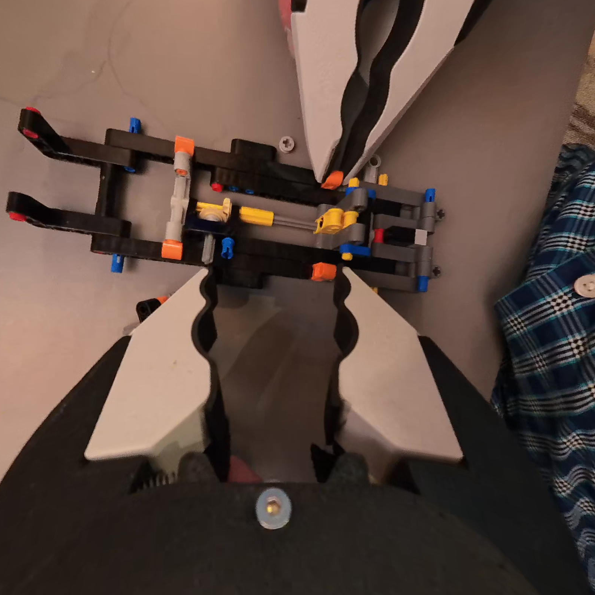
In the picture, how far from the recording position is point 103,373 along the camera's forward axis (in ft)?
0.245

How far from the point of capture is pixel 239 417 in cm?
15.7

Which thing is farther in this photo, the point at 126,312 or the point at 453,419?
the point at 126,312

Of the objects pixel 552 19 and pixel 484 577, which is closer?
pixel 484 577

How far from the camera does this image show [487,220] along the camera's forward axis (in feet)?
0.651

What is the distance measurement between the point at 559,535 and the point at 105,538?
0.073m

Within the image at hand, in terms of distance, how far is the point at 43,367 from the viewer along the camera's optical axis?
130 millimetres

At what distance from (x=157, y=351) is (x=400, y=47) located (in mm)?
140

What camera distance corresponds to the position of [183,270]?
0.148 metres

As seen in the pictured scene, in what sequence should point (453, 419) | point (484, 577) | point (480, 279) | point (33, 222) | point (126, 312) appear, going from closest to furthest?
point (484, 577), point (453, 419), point (33, 222), point (126, 312), point (480, 279)

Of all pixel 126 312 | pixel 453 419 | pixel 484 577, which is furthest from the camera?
pixel 126 312

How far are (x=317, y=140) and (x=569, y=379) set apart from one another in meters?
0.157

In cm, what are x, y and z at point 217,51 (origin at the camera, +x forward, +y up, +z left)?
(14.9, 12.3, 4.1)

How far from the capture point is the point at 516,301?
0.165 meters

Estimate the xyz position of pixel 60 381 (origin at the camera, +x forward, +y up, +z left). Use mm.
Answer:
(132, -40, 112)

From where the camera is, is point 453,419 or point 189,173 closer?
point 453,419

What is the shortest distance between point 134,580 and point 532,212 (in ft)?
0.852

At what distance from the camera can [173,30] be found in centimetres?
14.3

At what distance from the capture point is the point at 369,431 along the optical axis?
66mm

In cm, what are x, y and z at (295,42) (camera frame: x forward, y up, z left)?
(11.2, 9.4, 0.2)

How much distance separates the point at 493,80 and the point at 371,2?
8.8 cm

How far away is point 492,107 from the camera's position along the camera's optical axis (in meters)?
0.197

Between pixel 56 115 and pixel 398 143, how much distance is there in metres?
0.175
